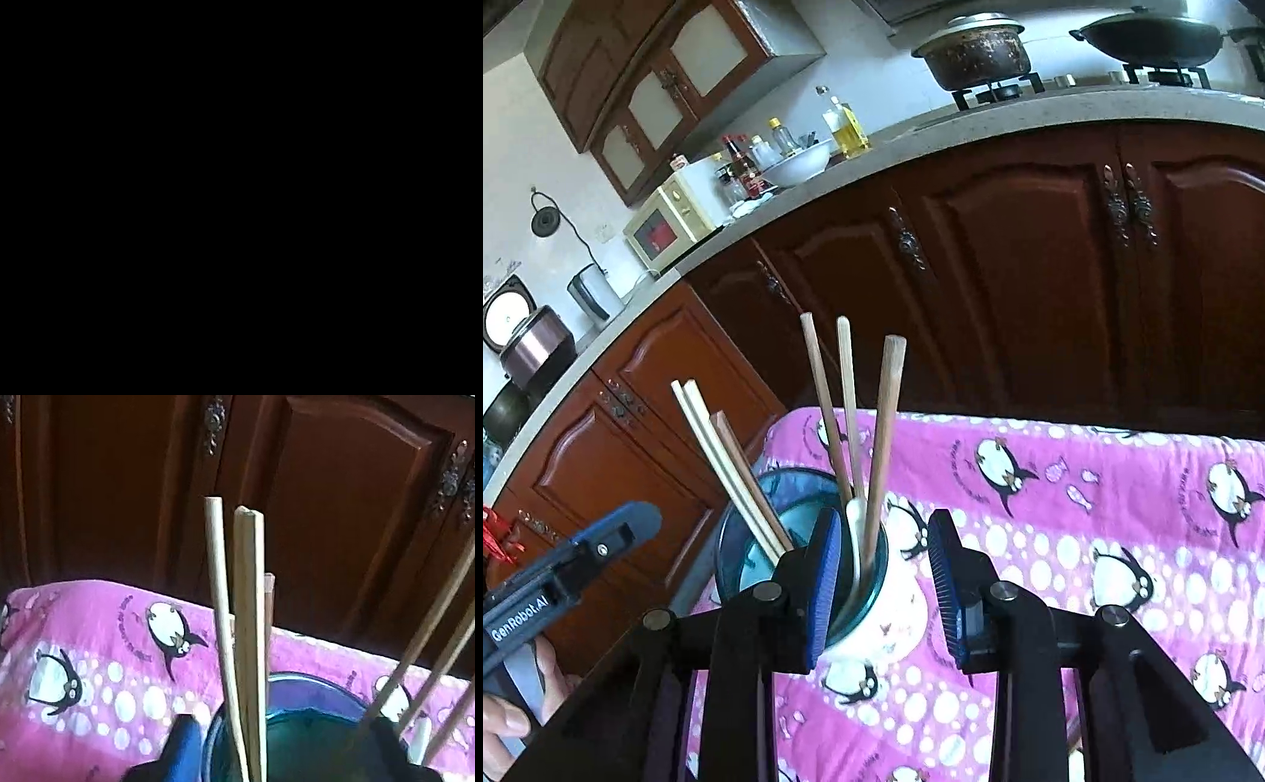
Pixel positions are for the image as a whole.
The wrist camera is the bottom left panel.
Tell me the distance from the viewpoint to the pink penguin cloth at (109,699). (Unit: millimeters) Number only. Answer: 331
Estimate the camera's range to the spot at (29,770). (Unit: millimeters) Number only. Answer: 283
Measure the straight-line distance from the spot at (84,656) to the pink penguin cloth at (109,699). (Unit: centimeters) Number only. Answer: 4.3
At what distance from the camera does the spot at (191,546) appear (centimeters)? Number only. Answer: 86.6
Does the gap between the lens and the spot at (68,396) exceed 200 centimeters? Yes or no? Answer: no
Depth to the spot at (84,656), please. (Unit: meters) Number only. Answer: 0.347
